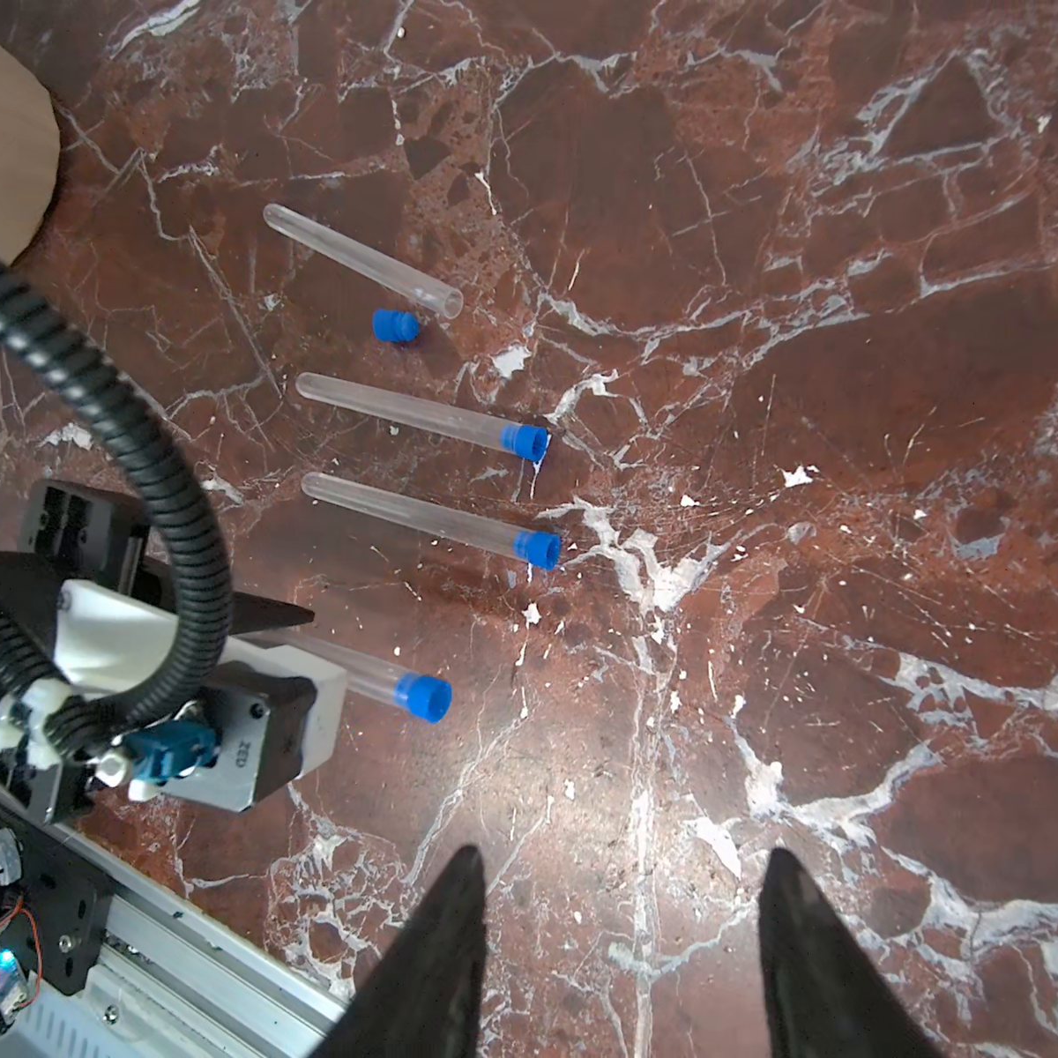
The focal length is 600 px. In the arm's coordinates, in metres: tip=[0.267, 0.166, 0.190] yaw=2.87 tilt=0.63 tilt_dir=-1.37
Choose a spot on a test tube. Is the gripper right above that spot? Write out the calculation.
Test tube: pixel (510, 541)
Spot straight below the gripper: (749, 691)
Error right in the image ≈ -0.115 m
Error up in the image ≈ 0.063 m
Image right, in the arm's axes = (cos(yaw), sin(yaw)) = (cos(2.87), sin(2.87)) = (-0.963, 0.268)
Image up, in the arm's axes = (-sin(yaw), cos(yaw)) = (-0.268, -0.963)
Move = error right × image right + error up × image up = -0.115 × (-0.963, 0.268) + 0.063 × (-0.268, -0.963) = (0.094, -0.091) m
Target = tip + move = (0.267, 0.166) + (0.094, -0.091) = (0.361, 0.075) m
Distance to move = √(0.094² + (-0.091)²) = 0.131 m
Lined up (within 0.02 m)? 0.131 ≥ 0.02, so no
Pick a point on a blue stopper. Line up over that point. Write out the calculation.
Blue stopper: pixel (393, 324)
Spot straight below the gripper: (749, 691)
Error right in the image ≈ -0.184 m
Error up in the image ≈ 0.174 m
Image right, in the arm's axes = (cos(yaw), sin(yaw)) = (cos(2.87), sin(2.87)) = (-0.963, 0.268)
Image up, in the arm's axes = (-sin(yaw), cos(yaw)) = (-0.268, -0.963)
Move = error right × image right + error up × image up = -0.184 × (-0.963, 0.268) + 0.174 × (-0.268, -0.963) = (0.131, -0.217) m
Target = tip + move = (0.267, 0.166) + (0.131, -0.217) = (0.398, -0.051) m
Distance to move = √(0.131² + (-0.217)²) = 0.253 m
Lined up already (within 0.02 m)? 0.253 ≥ 0.02, so no
